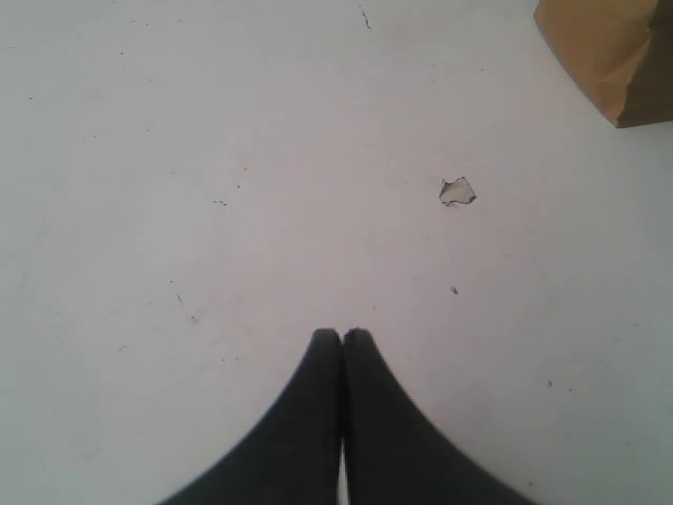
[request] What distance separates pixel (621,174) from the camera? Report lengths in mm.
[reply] Approx. 303 millimeters.
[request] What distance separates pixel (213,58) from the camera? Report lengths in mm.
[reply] Approx. 424 millimeters.
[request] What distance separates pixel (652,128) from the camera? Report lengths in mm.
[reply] Approx. 326 millimeters.
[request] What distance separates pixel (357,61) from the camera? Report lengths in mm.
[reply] Approx. 403 millimeters.
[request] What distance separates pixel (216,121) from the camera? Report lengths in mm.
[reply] Approx. 367 millimeters.
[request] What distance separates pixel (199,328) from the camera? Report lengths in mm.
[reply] Approx. 255 millimeters.
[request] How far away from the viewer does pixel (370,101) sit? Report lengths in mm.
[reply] Approx. 369 millimeters.
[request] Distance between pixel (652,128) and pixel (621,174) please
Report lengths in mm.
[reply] Approx. 50 millimeters.
